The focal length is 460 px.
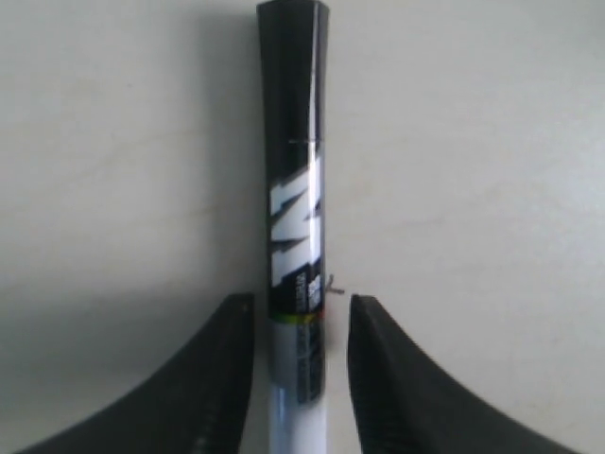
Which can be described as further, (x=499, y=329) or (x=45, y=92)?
(x=499, y=329)

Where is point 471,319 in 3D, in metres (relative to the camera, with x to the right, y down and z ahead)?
(0.048, 0.032, 0.132)

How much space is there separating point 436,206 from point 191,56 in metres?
0.07

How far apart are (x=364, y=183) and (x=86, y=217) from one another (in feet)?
0.23

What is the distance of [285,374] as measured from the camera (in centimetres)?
11.0

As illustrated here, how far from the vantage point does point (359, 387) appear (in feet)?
0.34

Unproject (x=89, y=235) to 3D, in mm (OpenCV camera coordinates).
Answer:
(-51, 7, 113)

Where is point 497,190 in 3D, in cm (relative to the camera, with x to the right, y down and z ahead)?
(5.3, -0.4, 12.7)

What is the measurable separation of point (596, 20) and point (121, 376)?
0.505 ft

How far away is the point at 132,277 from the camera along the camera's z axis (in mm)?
116

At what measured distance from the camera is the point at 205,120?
112 mm

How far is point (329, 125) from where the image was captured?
0.384 feet

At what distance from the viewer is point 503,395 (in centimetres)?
13.8

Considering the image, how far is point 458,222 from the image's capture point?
0.416 ft

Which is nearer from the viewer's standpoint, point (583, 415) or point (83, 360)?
point (83, 360)

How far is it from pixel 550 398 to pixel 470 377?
0.03 metres

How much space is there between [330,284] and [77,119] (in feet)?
0.24

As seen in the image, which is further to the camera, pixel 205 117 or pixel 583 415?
pixel 583 415

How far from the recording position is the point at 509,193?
12.7 centimetres

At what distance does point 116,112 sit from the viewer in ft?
0.36

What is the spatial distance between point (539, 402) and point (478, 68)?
9.9 centimetres
